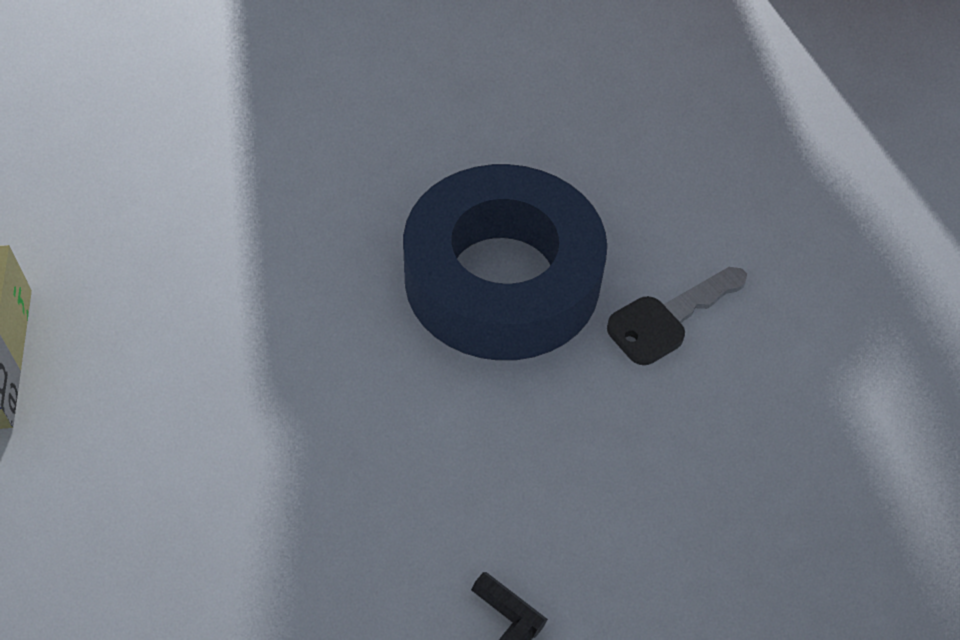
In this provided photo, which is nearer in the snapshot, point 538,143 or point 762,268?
point 762,268

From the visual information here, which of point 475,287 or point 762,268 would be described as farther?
point 762,268

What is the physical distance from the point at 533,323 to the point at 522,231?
46 millimetres

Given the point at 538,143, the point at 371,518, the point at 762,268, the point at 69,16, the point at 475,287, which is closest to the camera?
the point at 371,518

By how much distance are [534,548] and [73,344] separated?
0.148 metres

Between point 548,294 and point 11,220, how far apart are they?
17.3 cm

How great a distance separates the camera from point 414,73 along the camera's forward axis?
1.323 feet

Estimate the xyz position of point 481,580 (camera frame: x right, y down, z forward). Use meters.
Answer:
(0.000, 0.066, 0.291)

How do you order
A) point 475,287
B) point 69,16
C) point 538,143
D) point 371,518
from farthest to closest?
point 69,16
point 538,143
point 475,287
point 371,518

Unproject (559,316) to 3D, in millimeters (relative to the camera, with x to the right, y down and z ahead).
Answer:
(23, -1, 324)

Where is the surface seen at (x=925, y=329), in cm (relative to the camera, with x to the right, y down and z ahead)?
(13.5, 0.3, 34.6)

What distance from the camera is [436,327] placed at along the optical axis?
33.4 centimetres

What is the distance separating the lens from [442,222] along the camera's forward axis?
34.0 cm

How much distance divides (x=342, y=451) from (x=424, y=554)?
0.126 ft

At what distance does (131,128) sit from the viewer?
38.4cm

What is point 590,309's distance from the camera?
33.9 cm

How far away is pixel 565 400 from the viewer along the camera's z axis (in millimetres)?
328

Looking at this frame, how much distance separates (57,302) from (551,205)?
15.2 centimetres

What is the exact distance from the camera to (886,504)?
0.312 m

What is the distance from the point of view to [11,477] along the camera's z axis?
0.309 meters

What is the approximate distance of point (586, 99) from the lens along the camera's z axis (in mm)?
398

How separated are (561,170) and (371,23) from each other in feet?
0.318
